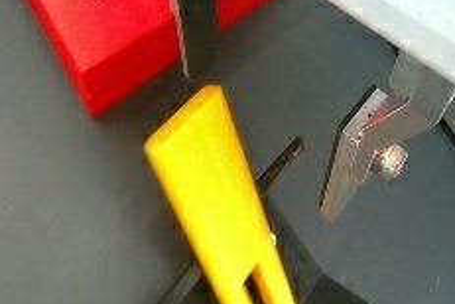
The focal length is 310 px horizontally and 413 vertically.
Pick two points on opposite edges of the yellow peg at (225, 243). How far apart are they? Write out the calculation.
Physical size ≈ 4.3 cm
Opposite edges: (195, 254), (268, 228)
Size in pixels = √((268 - 195)² + (254 - 228)²) = 77 px
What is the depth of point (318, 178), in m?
0.272
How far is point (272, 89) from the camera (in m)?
0.277
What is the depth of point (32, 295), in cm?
18.8
